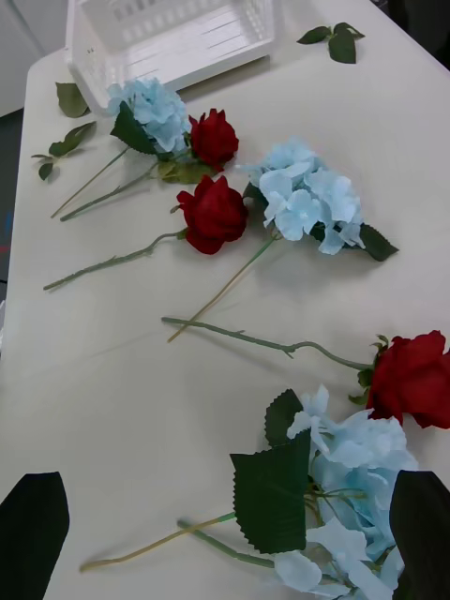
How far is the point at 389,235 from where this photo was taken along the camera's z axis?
424 millimetres

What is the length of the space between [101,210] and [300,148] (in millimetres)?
331

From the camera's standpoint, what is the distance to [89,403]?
1.408 feet

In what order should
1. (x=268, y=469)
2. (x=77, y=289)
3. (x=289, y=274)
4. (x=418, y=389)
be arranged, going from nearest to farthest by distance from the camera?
(x=268, y=469) → (x=418, y=389) → (x=289, y=274) → (x=77, y=289)

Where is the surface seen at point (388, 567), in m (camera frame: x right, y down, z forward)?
(0.113, 0.178, 0.244)

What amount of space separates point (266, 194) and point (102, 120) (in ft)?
1.562

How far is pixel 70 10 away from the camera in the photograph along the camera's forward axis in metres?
0.697

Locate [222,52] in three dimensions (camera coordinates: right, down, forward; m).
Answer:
(0.004, -0.469, 0.688)

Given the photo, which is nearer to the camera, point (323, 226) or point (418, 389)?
point (418, 389)

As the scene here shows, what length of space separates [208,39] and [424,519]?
86.5 centimetres

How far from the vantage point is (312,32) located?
0.645 m

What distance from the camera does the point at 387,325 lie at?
37.7cm

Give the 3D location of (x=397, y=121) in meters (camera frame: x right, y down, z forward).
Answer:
(0.245, -0.248, 0.503)

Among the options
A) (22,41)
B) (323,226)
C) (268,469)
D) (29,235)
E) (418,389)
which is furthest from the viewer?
(22,41)

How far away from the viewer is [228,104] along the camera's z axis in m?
0.624

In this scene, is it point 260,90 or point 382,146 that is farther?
point 260,90

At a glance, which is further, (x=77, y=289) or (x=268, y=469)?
(x=77, y=289)

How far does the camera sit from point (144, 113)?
53.8 cm

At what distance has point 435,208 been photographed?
0.425 meters

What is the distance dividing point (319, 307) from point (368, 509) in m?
0.206

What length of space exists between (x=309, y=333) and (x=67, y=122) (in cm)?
66.4

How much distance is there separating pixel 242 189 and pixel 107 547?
0.453 m

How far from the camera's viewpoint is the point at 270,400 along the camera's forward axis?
37.4cm
